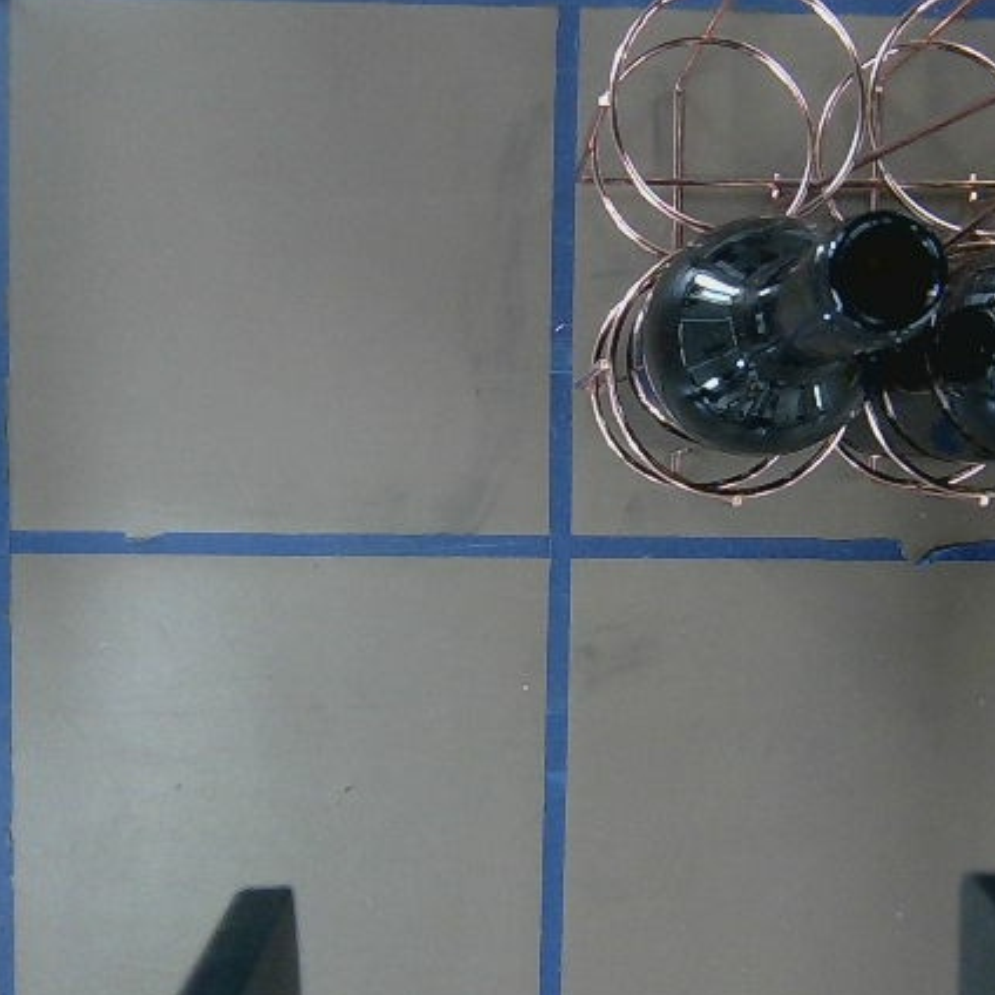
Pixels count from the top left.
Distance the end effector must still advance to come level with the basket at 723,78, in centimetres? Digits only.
33.4

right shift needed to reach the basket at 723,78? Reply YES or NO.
YES

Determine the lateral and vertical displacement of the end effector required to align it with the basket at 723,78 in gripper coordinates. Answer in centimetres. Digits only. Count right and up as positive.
(6.7, 21.4)

